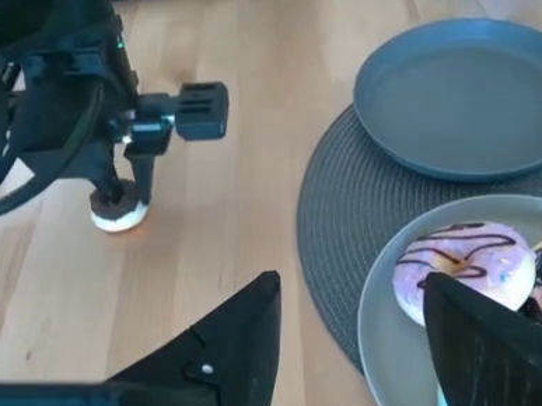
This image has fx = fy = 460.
**Suppose the robot wants the light grey plate located at [476, 90] dead centre in its view. Should it rotate the camera right or left?**
Right.

**If the gripper must avoid moving toward the pink donut located at [476, 251], should it shift right or left in the camera image?**
Left.

